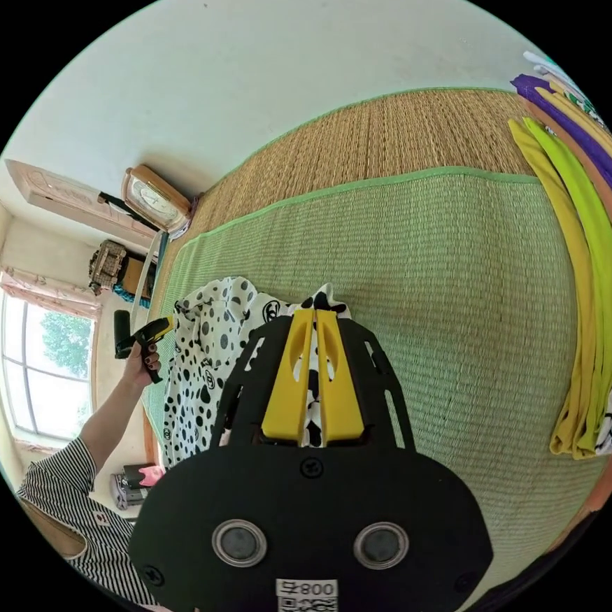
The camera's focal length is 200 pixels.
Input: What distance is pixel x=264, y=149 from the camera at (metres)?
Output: approximately 0.387 metres
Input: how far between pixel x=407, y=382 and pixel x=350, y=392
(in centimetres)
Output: approximately 8.8 centimetres
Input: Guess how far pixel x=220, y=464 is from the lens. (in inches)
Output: approximately 1.6 inches
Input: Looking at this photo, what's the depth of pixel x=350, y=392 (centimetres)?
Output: approximately 6.9 centimetres
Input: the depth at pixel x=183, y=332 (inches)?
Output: approximately 13.6 inches
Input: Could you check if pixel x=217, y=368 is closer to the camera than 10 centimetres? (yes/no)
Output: no
